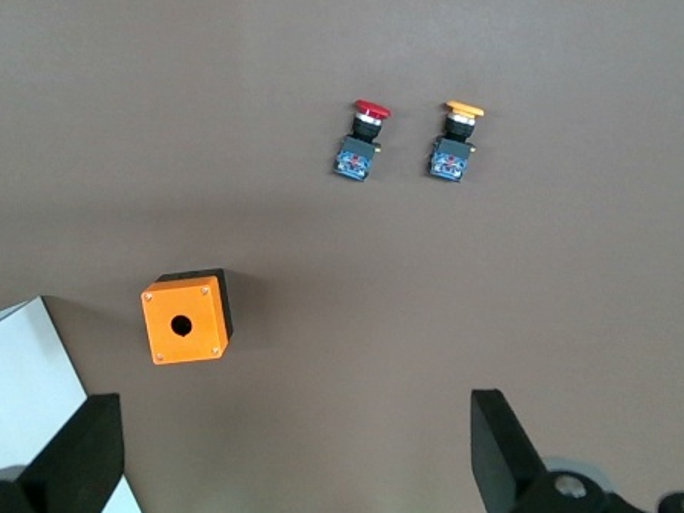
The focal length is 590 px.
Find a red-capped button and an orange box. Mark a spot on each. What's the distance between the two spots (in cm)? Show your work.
Red-capped button: pixel (368, 107), depth ≈ 59.3 cm
Orange box: pixel (187, 307), depth ≈ 59.3 cm
Gap in the image plane ≈ 26.9 cm
Depth gap = 59.3 - 59.3 = 0.0 cm
Distance = √(gap in the image plane² + depth gap²) = √(26.9² + 0.0²) = 26.9 cm
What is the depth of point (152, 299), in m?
0.594
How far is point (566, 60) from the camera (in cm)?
60.5
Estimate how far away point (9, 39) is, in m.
0.621
